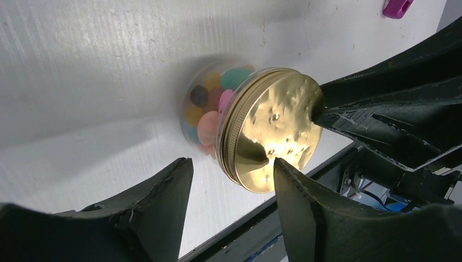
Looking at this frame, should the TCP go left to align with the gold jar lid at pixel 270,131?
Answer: no
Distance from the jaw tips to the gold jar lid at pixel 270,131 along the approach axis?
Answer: 0.8 cm
